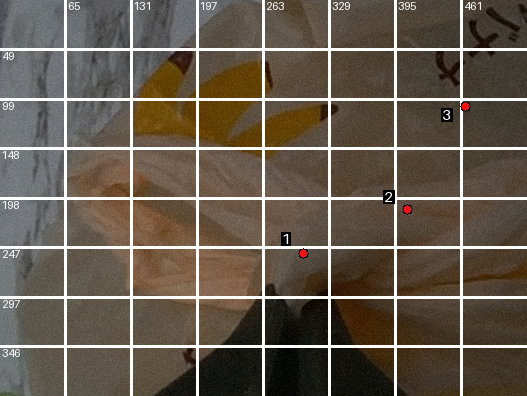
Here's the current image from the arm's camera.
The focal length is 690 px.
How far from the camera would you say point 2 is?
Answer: 12.9 cm.
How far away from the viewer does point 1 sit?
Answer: 13.2 cm.
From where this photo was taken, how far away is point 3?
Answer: 17.0 cm.
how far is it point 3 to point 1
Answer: 6.6 cm.
